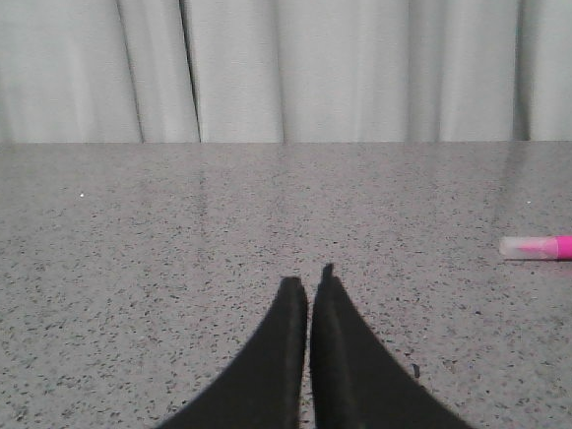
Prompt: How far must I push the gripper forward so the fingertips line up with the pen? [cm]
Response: Roughly 19 cm ahead of the tips.

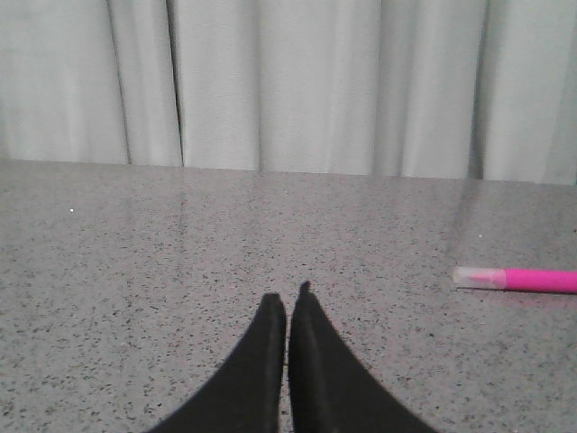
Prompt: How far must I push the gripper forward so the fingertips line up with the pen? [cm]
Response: Roughly 19 cm ahead of the tips.

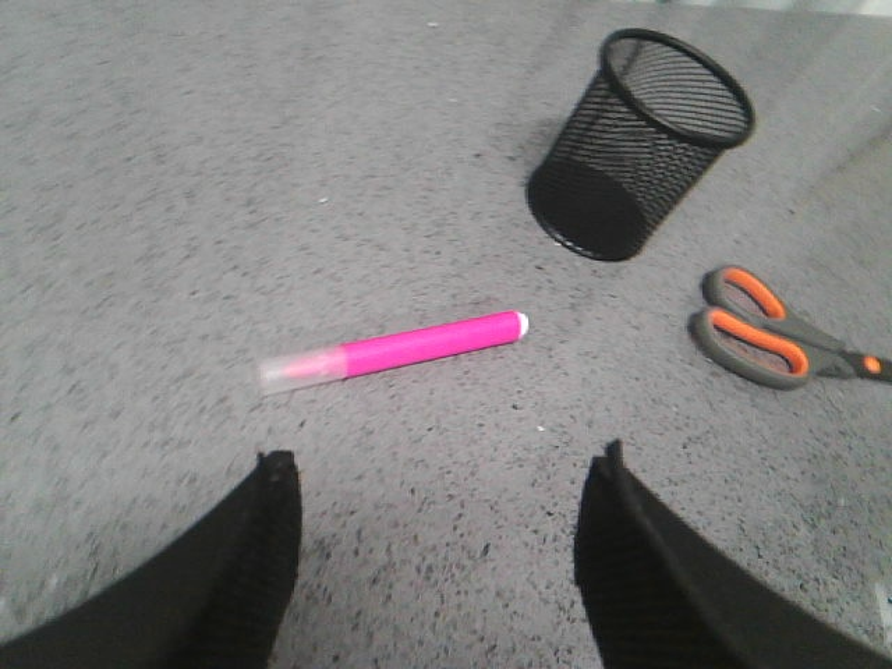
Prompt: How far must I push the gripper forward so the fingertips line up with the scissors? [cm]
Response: Roughly 26 cm ahead of the tips.

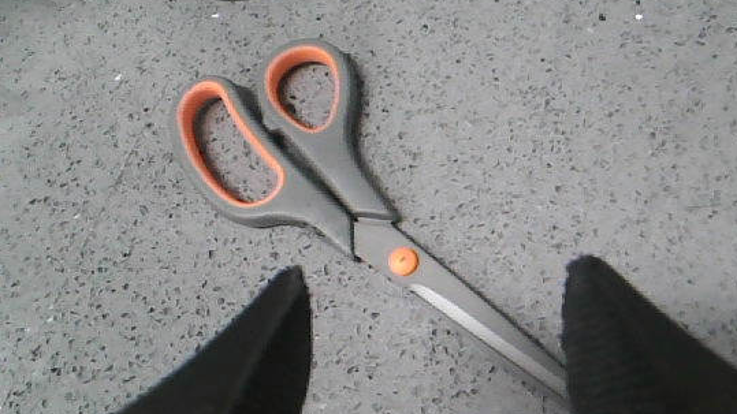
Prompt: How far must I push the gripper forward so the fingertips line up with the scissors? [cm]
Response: Roughly 13 cm ahead of the tips.

